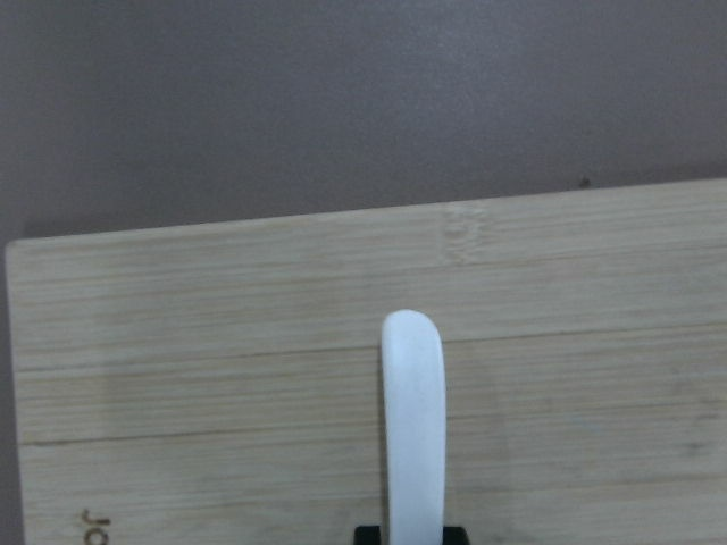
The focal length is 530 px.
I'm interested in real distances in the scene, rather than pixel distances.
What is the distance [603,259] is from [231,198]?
120 millimetres

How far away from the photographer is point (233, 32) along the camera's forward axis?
17.7 centimetres

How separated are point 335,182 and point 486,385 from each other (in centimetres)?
8.1

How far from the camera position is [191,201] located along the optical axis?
6.99 inches

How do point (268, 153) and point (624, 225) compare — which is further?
point (268, 153)

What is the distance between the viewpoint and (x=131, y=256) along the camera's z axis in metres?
0.168

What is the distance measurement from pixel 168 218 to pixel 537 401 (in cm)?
13.3

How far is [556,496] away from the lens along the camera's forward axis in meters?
0.157

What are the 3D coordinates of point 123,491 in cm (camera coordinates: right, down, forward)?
(-7.7, 7.0, 16.6)

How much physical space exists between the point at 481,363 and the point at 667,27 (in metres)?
0.121

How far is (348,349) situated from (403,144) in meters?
0.069

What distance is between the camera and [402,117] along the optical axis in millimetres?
173

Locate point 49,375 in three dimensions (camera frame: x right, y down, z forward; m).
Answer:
(-0.101, 0.034, 0.168)

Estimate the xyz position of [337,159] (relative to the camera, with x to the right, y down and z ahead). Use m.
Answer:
(-0.009, -0.037, 0.175)

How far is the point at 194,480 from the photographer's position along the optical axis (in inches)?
6.49

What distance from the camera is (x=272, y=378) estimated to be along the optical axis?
164 millimetres

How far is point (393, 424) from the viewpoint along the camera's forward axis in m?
0.143

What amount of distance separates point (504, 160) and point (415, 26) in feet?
0.174

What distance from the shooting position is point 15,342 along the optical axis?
170mm

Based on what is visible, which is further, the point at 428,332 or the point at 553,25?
the point at 553,25

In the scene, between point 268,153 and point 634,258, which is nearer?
point 634,258
